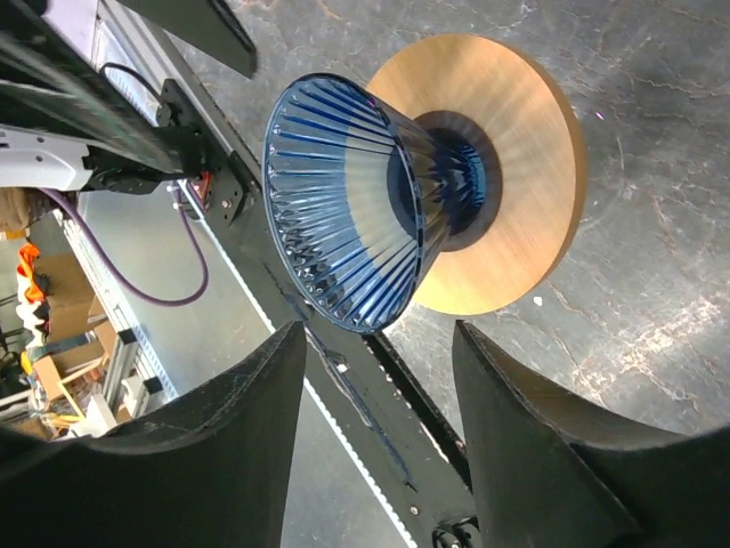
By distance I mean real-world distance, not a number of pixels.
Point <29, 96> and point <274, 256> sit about 38.5 centimeters from each other.
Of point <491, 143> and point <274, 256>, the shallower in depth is point <491, 143>.
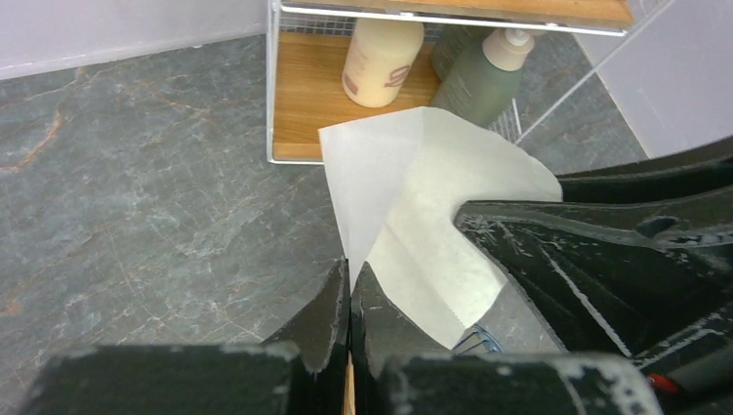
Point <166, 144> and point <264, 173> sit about 11.9 centimeters from each other.
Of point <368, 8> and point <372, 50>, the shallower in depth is point <368, 8>.
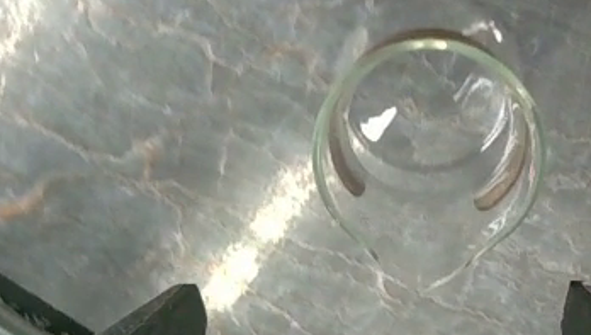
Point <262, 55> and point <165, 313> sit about 24.4 centimeters from each other.
